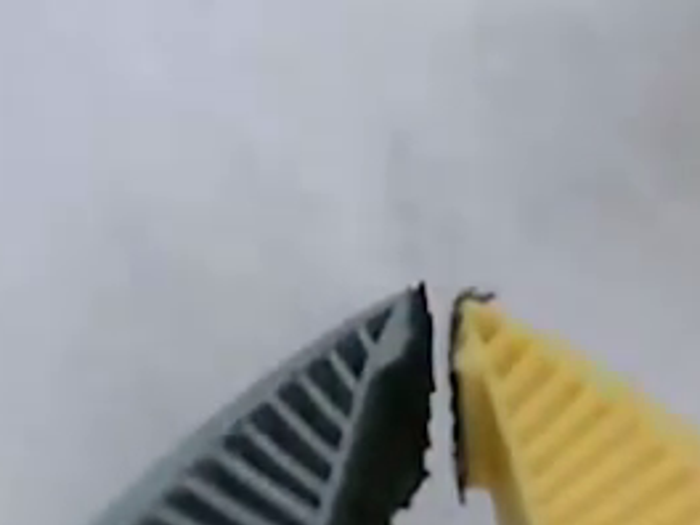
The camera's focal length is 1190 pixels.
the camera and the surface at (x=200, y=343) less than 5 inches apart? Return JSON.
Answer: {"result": false}
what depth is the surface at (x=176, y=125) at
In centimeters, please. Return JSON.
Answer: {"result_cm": 23.2}
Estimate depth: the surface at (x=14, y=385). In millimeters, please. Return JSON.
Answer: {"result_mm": 233}
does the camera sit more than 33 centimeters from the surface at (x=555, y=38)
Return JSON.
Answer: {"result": false}
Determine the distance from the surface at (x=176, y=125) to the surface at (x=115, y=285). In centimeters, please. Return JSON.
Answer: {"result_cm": 3.1}
